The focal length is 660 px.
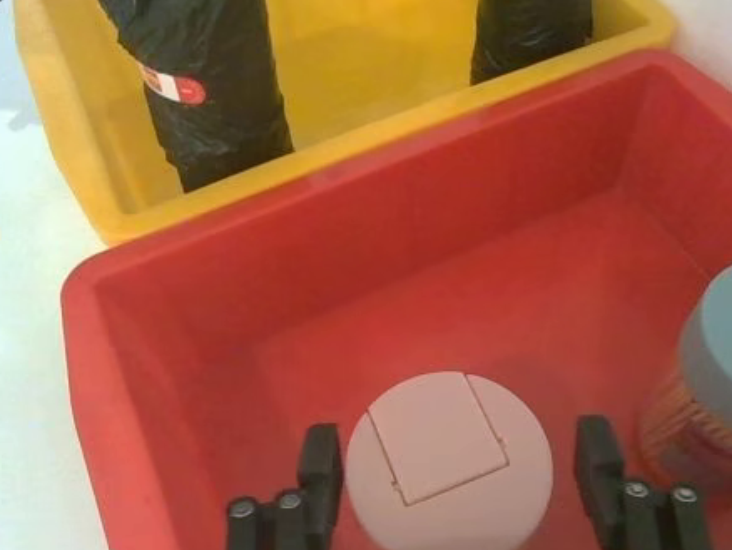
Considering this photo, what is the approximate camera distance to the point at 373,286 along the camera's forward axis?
0.912 feet

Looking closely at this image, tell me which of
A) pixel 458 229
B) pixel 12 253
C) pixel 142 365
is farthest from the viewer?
pixel 12 253

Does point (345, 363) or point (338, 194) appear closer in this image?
point (338, 194)

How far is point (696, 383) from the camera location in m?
0.170

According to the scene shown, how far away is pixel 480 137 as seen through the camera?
9.54 inches

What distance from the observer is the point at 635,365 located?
249 millimetres

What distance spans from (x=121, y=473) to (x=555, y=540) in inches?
5.53

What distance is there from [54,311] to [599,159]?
0.807 ft

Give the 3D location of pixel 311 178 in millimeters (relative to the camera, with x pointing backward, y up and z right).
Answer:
(-231, 33, -18)

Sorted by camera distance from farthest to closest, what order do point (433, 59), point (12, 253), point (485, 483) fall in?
point (433, 59), point (12, 253), point (485, 483)

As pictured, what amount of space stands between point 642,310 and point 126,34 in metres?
0.211

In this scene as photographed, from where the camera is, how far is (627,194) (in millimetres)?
293

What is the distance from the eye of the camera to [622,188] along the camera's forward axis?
0.294 metres

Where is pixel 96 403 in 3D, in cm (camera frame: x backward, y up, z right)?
(-18.6, -3.6, -7.4)

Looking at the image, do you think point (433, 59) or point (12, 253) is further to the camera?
point (433, 59)

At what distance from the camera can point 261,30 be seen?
226mm

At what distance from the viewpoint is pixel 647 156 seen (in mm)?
273

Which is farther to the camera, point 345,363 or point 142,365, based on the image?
point 345,363

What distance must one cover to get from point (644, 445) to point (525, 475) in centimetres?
9.1

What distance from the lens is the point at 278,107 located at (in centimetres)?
25.4

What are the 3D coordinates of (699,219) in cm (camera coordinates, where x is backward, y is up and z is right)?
(-25.7, 2.3, 13.6)

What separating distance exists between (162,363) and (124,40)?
109mm
